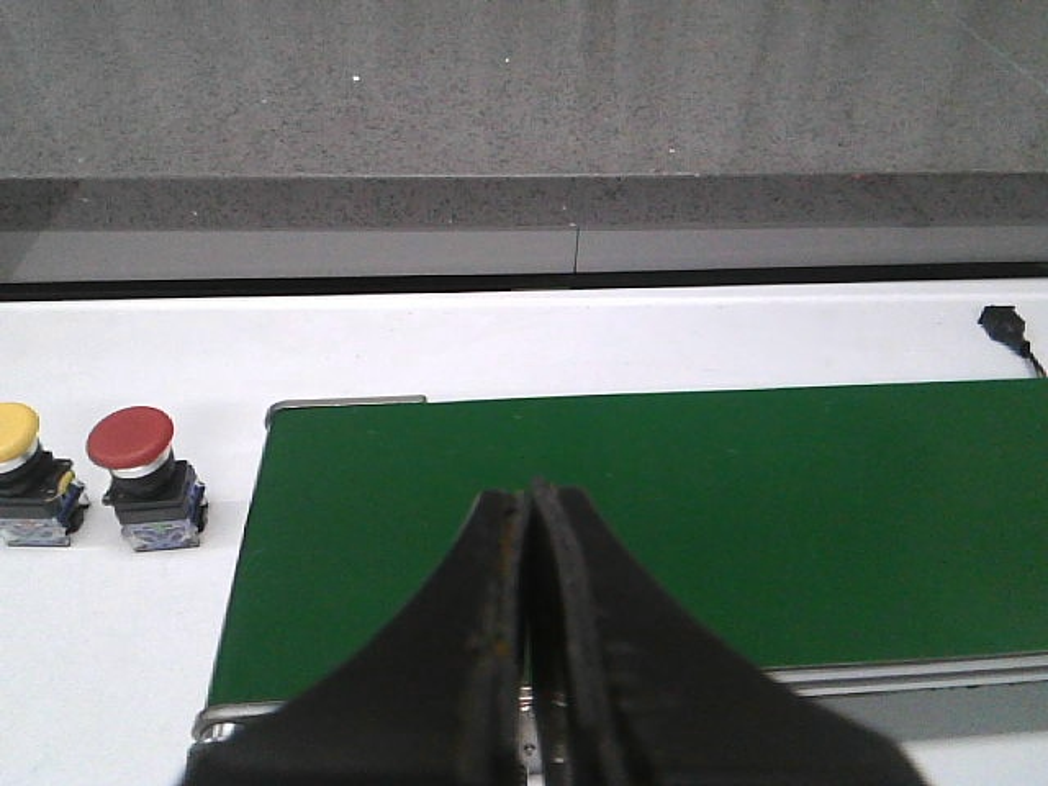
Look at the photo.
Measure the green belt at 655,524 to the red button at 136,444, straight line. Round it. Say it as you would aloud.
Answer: twenty-four centimetres
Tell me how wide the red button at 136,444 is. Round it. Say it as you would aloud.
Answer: four centimetres
